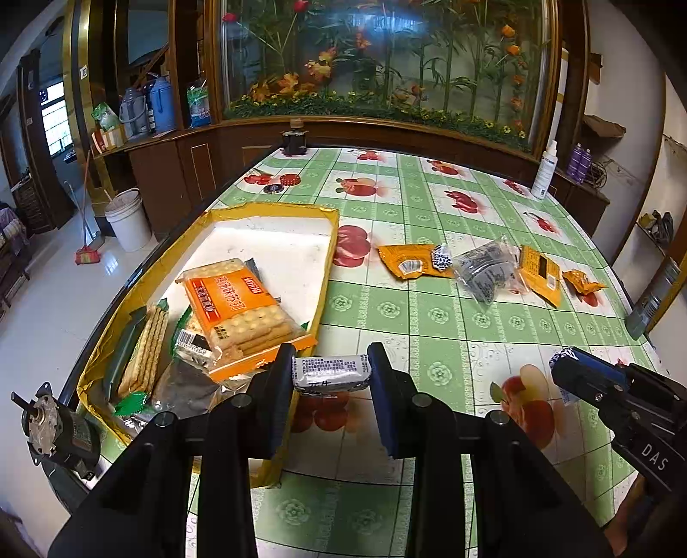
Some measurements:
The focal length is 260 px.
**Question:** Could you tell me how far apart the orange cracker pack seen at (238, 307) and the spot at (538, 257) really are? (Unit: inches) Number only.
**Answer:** 15.6

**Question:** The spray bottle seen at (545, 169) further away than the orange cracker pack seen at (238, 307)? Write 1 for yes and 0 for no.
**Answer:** 1

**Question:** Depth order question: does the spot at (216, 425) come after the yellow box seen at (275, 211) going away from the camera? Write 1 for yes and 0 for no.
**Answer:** 0

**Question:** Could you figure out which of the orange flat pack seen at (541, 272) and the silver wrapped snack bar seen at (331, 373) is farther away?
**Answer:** orange flat pack

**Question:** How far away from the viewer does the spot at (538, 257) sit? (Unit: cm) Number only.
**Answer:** 30.3

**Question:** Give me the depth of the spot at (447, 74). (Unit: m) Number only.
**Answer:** 0.923

